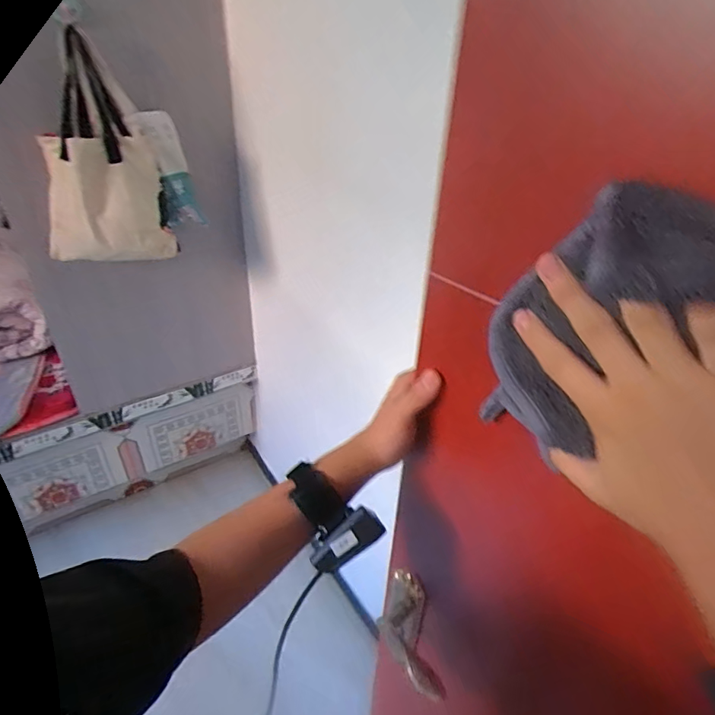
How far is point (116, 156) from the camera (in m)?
0.938
